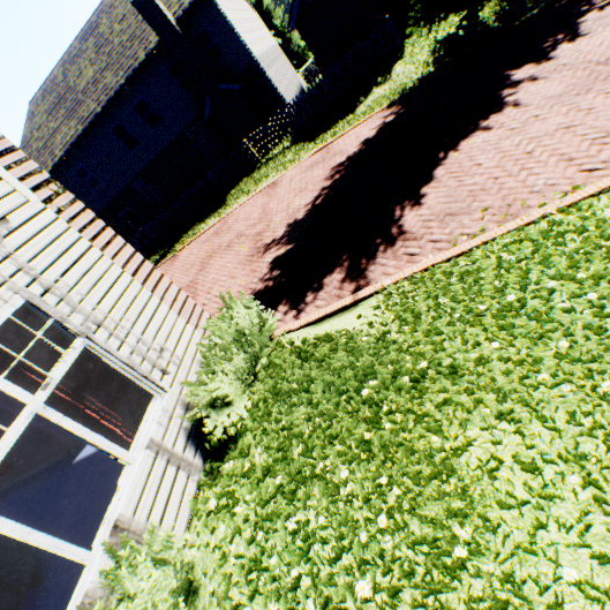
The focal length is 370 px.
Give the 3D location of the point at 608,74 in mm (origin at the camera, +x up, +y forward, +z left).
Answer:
(4222, 6793, -5531)

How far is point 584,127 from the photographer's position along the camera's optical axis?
19.7ft

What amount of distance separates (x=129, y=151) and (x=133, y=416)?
70.4 feet

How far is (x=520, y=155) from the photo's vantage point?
6399 millimetres

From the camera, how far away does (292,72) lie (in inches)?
1015

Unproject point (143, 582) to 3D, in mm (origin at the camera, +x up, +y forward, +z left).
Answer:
(-2272, 3039, 1327)

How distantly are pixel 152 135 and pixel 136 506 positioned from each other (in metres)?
21.9

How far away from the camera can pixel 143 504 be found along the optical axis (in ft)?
12.7

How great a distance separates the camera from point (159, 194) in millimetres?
23068

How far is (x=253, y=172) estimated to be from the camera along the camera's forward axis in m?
18.4

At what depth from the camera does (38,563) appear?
570 cm

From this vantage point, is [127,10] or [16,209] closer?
[16,209]

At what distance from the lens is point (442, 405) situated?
369 cm

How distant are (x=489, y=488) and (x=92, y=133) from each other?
83.1ft

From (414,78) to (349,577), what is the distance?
52.5 feet

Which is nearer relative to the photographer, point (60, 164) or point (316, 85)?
point (316, 85)

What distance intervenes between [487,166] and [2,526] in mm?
8063

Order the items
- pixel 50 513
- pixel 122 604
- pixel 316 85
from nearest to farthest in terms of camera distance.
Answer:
pixel 122 604 < pixel 50 513 < pixel 316 85

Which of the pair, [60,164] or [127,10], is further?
[60,164]

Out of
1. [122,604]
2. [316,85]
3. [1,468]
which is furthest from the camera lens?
[316,85]

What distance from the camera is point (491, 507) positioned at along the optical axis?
286 centimetres

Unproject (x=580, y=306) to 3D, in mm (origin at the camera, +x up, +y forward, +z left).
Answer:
(-7, 3844, -2810)

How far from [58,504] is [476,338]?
758 centimetres
